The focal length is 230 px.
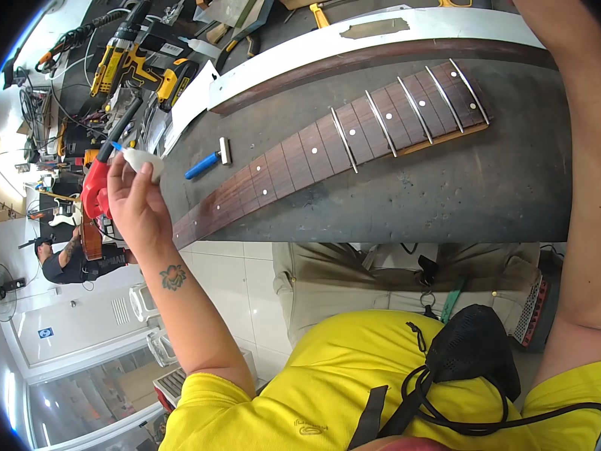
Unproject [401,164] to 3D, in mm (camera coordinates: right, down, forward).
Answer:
(93, -58, 195)

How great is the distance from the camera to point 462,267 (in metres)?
0.333

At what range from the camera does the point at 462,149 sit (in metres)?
0.161

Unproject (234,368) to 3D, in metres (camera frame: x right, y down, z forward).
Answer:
(-0.116, 0.237, 0.323)

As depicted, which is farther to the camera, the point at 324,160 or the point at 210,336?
the point at 210,336

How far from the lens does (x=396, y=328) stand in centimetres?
29.5

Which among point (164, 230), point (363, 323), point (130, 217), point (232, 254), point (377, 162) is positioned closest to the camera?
point (377, 162)

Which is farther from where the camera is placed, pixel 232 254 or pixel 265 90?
pixel 232 254

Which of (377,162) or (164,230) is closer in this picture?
(377,162)

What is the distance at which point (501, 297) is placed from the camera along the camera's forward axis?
27.5 centimetres

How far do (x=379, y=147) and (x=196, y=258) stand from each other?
5.390ft

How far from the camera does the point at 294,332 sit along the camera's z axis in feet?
1.582

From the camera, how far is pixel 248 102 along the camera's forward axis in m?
0.282

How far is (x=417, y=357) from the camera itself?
0.778 feet

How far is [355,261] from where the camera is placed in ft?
1.615

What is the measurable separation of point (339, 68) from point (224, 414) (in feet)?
1.317

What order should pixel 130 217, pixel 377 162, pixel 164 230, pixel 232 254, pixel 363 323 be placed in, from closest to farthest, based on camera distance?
pixel 377 162 < pixel 130 217 < pixel 164 230 < pixel 363 323 < pixel 232 254

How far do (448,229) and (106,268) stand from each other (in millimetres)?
2123

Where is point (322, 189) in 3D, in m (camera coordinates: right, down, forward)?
(0.023, -0.038, 0.239)

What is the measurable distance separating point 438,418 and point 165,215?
406mm

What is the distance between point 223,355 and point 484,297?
1.514ft

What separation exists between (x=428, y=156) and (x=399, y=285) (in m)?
0.322

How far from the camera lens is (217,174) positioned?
0.325 meters
